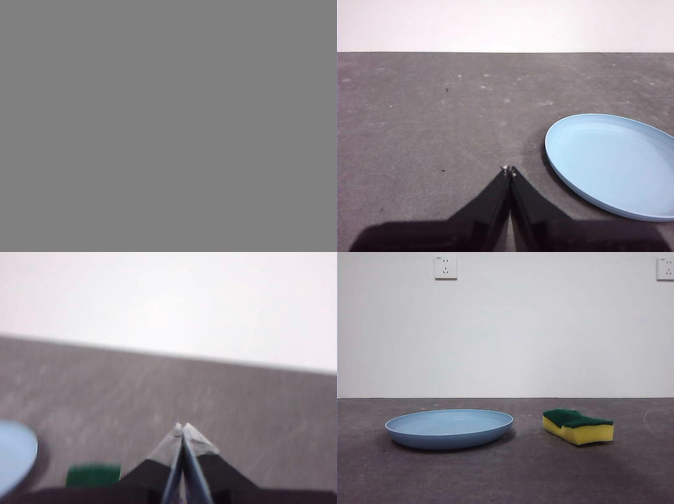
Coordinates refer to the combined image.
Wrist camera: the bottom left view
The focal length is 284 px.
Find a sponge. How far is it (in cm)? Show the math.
Location: (94, 474)
Edge pixels: (66, 475), (120, 475)
Apparent span = 120 − 66 = 54 px
Real span ≈ 6.8 cm
Distance from the camera = focal length × real span ÷ apparent span = 284 × 6.8 ÷ 54 = 35.8 cm
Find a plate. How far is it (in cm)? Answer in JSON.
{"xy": [1, 458], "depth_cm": 42.4}
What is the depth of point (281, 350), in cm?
76.4
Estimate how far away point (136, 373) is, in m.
0.708
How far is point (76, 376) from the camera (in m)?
0.678
